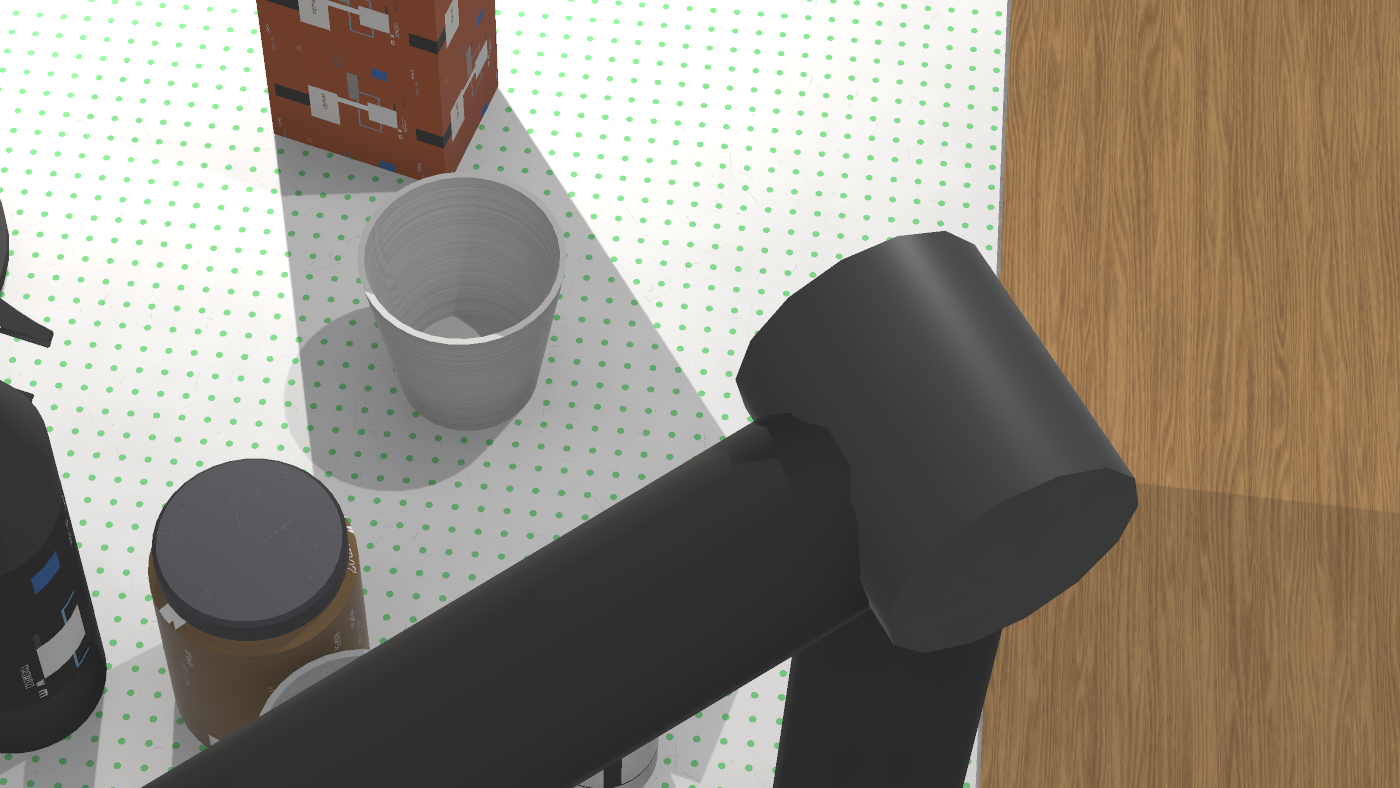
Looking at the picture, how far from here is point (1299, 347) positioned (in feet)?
8.165

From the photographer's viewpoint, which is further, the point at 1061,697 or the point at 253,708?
the point at 1061,697

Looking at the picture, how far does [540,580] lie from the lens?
2.631ft

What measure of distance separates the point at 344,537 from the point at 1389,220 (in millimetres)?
1328

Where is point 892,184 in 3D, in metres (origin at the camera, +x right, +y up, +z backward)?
(0.092, 0.100, -1.662)

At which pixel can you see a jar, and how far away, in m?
(251,588), 1.393 m

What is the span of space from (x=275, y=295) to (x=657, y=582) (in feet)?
2.798

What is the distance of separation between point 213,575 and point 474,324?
255 millimetres

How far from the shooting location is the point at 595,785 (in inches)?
57.87

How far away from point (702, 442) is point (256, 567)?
26.2 cm

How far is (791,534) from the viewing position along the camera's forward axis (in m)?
0.794

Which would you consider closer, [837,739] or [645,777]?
[837,739]

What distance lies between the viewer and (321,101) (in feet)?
5.349

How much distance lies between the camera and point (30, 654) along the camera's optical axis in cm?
142.5

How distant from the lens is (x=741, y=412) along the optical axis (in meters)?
1.592

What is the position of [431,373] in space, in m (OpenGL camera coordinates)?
(-0.119, 0.009, -1.530)

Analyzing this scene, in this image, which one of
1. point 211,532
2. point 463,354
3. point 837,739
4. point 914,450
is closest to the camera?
point 914,450

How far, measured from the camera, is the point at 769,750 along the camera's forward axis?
150.1 centimetres
